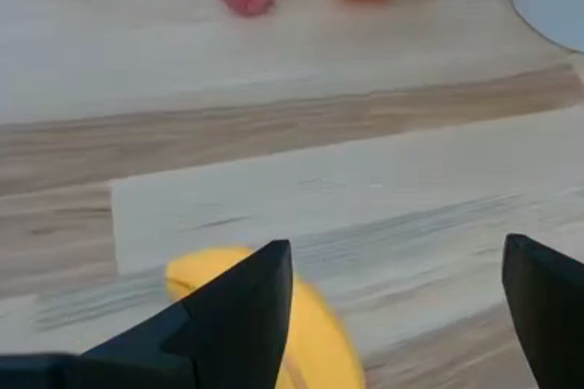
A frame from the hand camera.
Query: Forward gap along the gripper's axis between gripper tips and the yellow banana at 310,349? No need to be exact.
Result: 4 cm
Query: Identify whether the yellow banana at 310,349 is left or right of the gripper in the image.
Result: Left
